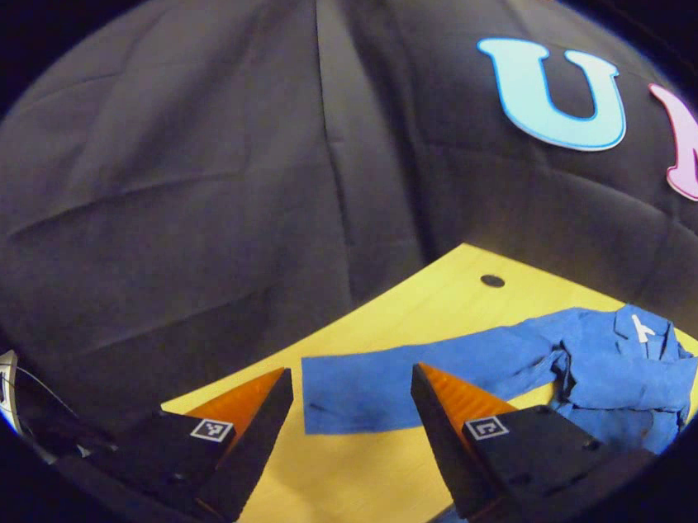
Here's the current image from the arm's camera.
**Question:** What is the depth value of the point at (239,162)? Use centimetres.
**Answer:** 51.2 cm

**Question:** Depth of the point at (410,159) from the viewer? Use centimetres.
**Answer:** 64.5 cm

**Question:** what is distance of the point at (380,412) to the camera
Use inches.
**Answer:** 8.9 in

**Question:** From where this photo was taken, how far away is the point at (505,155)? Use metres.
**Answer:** 0.459 m

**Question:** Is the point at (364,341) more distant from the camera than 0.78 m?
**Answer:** nope

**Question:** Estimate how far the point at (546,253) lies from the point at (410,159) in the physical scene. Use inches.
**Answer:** 17.2 in

